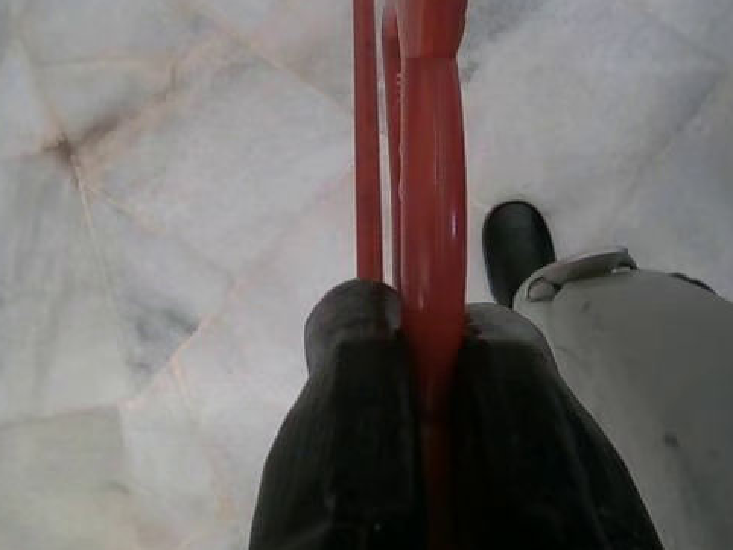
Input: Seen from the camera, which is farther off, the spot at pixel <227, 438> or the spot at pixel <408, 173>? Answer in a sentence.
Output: The spot at pixel <227, 438> is farther.
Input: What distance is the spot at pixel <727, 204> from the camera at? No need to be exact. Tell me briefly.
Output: 628mm or so.
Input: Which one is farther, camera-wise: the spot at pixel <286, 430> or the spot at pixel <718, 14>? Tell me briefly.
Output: Probably the spot at pixel <718, 14>.
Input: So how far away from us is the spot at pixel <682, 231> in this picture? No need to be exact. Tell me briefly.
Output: Estimated at 638mm.
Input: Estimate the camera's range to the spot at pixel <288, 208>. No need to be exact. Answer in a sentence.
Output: The depth is 702mm.
